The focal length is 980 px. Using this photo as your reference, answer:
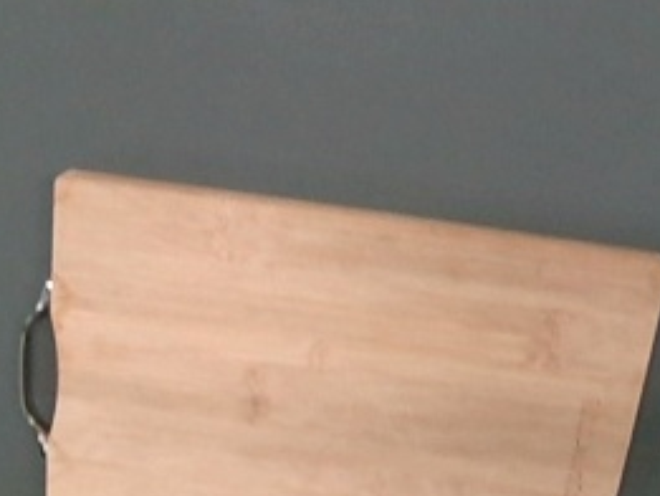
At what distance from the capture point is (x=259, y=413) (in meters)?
0.558

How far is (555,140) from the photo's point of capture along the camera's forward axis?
1.678ft

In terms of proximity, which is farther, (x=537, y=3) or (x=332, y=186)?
(x=332, y=186)

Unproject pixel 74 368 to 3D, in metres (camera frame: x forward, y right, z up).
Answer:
(0.563, -0.143, -0.068)

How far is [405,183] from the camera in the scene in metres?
0.525

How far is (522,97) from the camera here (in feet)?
1.664

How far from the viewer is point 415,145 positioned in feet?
1.703

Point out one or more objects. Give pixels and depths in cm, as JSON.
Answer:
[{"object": "wooden cutting board", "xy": [342, 398], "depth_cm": 55.0}]

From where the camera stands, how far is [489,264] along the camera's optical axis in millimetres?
521

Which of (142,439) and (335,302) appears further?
(142,439)

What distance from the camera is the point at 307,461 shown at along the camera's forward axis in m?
0.563

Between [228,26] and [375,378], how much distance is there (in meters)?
0.204

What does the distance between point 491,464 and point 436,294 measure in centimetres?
10.7

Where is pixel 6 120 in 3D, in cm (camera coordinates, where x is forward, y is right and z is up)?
(53.7, -17.2, 6.8)

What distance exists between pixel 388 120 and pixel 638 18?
0.137m

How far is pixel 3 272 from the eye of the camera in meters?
0.561

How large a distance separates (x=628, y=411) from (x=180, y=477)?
10.24 inches

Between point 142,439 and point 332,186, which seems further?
point 142,439
